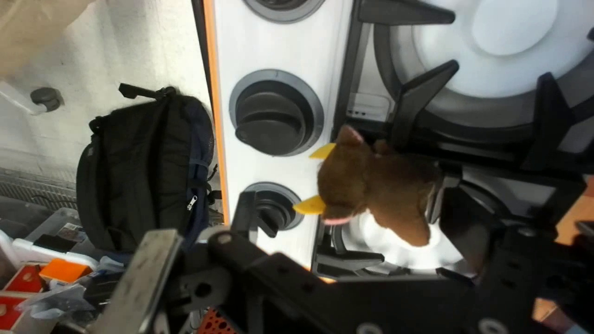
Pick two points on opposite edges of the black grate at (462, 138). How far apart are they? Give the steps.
Real size ≈ 14.8 cm
Opposite edges: (343, 67), (572, 205)
Size in the image = √((572 - 343)² + (205 - 67)²) = 267 px
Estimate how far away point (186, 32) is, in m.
0.748
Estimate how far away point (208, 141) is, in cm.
81.8
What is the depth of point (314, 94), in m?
0.186
